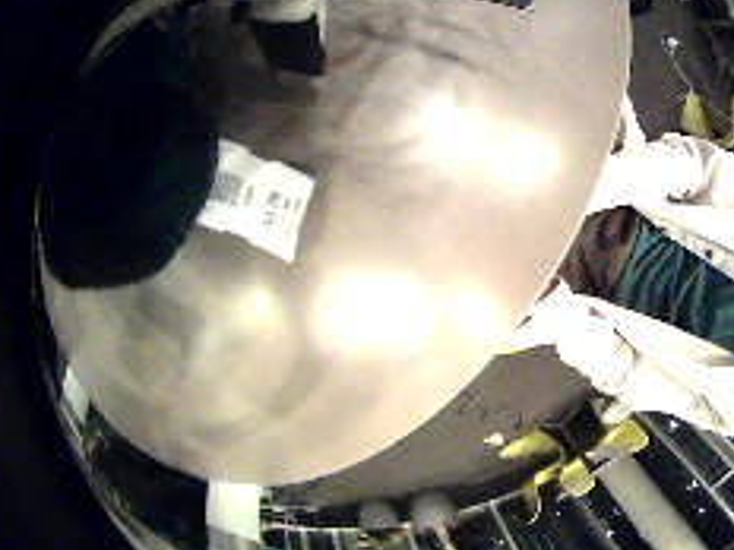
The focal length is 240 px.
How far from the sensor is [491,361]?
1.164 metres

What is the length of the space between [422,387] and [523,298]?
91 millimetres

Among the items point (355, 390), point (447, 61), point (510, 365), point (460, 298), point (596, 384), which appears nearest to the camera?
point (447, 61)

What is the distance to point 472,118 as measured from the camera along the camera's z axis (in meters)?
0.083

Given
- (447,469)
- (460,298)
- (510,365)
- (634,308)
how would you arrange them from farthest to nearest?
1. (447,469)
2. (510,365)
3. (634,308)
4. (460,298)

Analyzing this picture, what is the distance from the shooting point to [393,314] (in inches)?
4.93

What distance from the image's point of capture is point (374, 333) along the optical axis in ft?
0.430

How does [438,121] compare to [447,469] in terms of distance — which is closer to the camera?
[438,121]

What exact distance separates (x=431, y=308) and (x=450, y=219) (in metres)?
0.049

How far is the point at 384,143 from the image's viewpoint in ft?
0.298

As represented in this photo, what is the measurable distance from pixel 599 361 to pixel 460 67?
1.516ft

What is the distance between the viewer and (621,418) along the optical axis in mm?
1315

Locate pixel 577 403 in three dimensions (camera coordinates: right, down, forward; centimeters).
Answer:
(190.7, 134.4, 152.2)

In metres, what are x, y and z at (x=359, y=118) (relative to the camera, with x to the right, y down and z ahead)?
(-0.007, -0.061, 0.087)

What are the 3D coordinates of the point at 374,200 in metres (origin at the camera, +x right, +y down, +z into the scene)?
(0.002, -0.032, 0.101)

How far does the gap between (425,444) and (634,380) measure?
1.676 metres

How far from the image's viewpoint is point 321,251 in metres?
0.111

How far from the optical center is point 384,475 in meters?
1.764

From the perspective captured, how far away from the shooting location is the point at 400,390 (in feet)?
0.504

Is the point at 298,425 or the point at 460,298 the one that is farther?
the point at 298,425

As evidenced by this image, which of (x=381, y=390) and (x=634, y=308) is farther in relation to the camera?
(x=634, y=308)

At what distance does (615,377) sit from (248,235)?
0.525 metres

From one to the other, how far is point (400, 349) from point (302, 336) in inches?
2.16
